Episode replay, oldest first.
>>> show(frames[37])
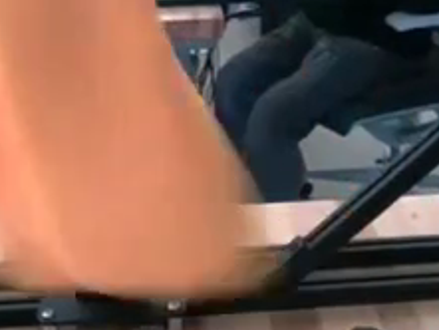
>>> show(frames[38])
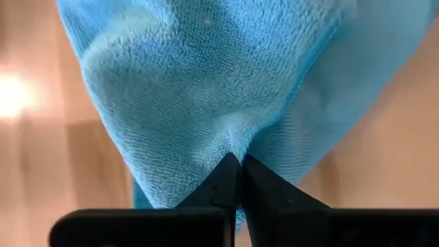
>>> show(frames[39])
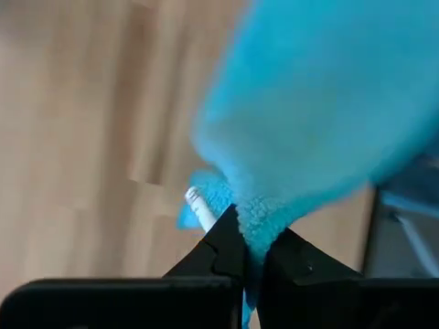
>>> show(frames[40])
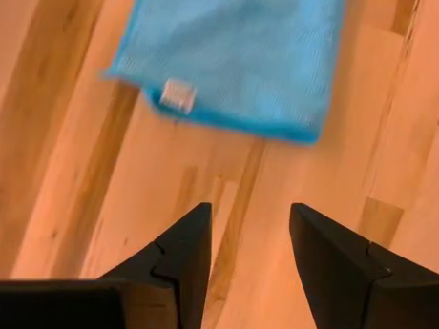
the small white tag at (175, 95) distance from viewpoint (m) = 0.22
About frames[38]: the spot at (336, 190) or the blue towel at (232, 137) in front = blue towel at (232, 137)
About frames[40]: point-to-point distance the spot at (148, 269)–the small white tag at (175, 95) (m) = 0.18
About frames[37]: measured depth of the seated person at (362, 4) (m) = 1.47
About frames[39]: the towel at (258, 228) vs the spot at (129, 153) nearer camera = towel at (258, 228)
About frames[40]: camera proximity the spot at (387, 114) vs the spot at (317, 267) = spot at (317, 267)
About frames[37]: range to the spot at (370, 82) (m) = 1.49
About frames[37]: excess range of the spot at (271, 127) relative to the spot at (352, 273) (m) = 0.90
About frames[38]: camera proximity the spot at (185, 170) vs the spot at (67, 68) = spot at (185, 170)
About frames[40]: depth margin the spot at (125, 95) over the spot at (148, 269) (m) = 0.16
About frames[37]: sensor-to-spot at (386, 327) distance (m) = 0.54
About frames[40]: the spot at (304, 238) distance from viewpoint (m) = 0.09
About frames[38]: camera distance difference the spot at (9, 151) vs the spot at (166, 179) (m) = 0.05
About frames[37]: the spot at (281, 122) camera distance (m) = 1.49
